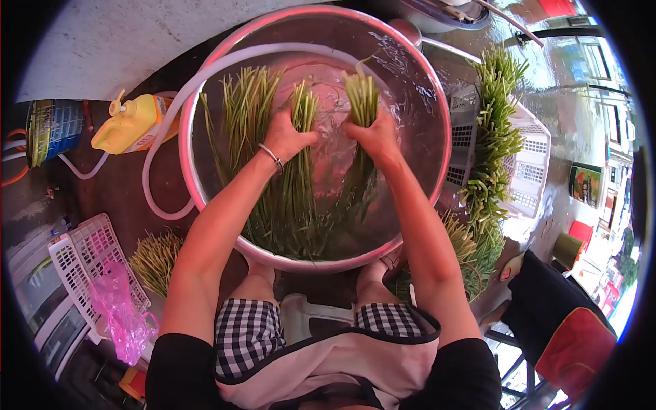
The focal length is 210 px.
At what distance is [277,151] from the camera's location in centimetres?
31.9

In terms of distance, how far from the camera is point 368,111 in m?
0.335

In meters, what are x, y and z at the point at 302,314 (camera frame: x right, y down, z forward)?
(-0.068, 0.353, 0.582)

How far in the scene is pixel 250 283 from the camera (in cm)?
41.5

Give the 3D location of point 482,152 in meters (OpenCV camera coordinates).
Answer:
(0.346, -0.105, 0.359)

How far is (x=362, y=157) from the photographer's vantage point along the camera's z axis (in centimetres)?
38.4

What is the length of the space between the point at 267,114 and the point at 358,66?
186 millimetres

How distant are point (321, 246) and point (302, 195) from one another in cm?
11.9

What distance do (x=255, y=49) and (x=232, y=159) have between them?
0.727 feet

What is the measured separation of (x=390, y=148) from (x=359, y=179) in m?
0.102

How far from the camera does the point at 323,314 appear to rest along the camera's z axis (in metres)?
0.595

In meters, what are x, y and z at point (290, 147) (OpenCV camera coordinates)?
(-0.055, -0.084, 0.329)

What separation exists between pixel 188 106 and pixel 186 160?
0.363ft

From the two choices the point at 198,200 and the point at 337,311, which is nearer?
the point at 198,200

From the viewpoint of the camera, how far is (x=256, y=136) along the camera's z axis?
36.8 cm

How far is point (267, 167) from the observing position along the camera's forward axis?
31.6cm

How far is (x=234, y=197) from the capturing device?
0.284 metres

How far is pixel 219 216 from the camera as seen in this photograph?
0.875 feet

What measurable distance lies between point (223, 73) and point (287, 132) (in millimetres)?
202
